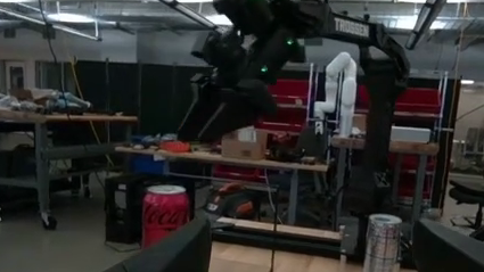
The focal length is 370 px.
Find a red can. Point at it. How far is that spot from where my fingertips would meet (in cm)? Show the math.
Where the fingertips would meet: at (322, 240), depth ≈ 11.0 cm
Red can: at (165, 217), depth ≈ 52.1 cm
Ahead = object depth - fingertip depth = 52.1 - 11.0 = 41.1 cm
Right of the fingertips ≈ -18.4 cm
Down from the fingertips ≈ 4.1 cm
Straight-line distance = √(ahead² + right² + down²) = √(41.1² + (-18.4)² + 4.1²) = 45.2 cm
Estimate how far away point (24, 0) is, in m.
4.694
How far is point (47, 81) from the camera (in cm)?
455.2
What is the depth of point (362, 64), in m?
0.728
